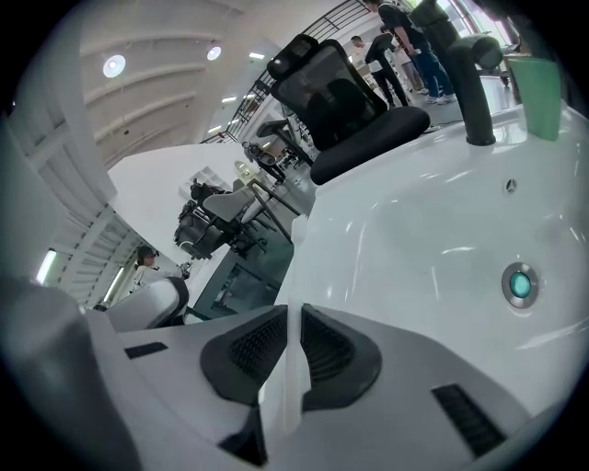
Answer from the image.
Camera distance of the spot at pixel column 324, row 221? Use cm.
21.8 cm

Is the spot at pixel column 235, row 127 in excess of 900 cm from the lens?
no

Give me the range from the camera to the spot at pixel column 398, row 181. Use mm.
151 mm

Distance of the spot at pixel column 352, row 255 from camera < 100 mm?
no

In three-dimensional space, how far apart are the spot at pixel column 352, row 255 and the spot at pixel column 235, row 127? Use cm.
694.6 cm

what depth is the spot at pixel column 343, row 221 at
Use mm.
188 mm

